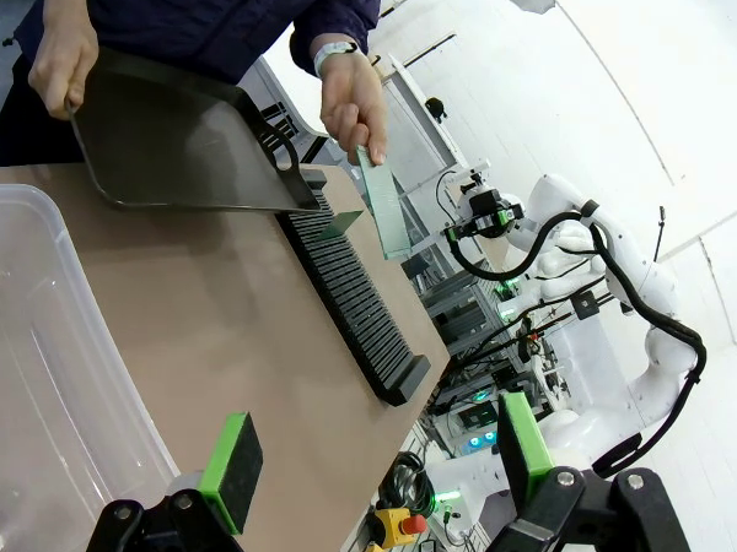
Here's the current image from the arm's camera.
Q1. From the camera's point of view, which is nearer: the spot at pixel <711, 41> or the spot at pixel <636, 269>?
A. the spot at pixel <636, 269> B. the spot at pixel <711, 41>
A1. A

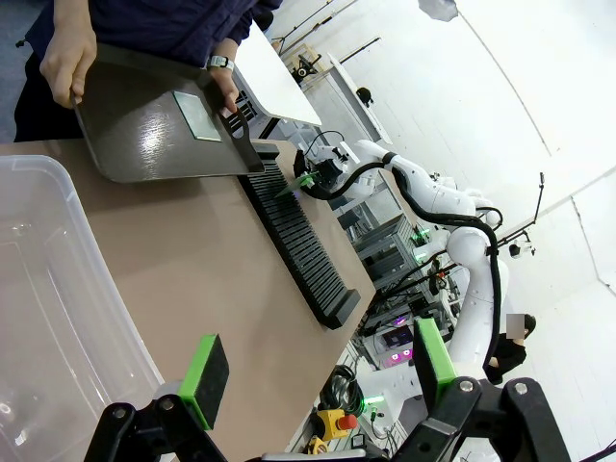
Q2. From the camera's point of view, which is nearer: the spot at pixel <441, 165> or the spot at pixel <260, 417>?
A. the spot at pixel <260, 417> B. the spot at pixel <441, 165>
A2. A

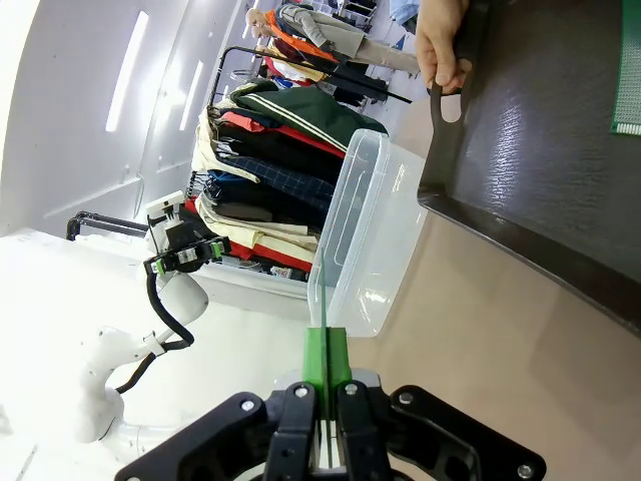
Q3. From the camera's point of view, which is nearer: the spot at pixel <112, 188> or the spot at pixel <56, 137>?
A. the spot at pixel <112, 188> B. the spot at pixel <56, 137>
A3. B

